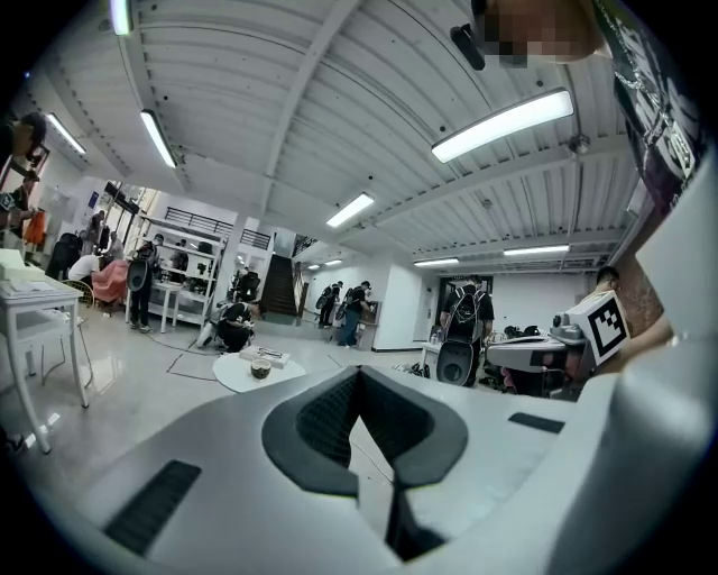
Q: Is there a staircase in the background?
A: Yes, there is a staircase toward the back of the room.
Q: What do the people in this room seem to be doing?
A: Working with hand-held gripper equipment
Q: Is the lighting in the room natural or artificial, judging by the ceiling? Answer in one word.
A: Artificial
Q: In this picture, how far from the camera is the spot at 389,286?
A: 14.5 feet
